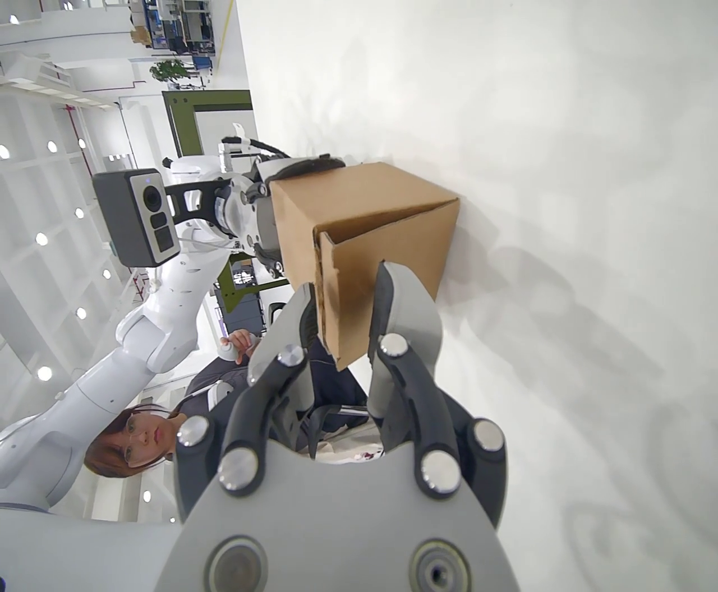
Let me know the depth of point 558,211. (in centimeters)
approx. 10.1 centimetres
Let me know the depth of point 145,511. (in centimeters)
approx. 370.6 centimetres
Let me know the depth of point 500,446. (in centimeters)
approx. 6.4 centimetres
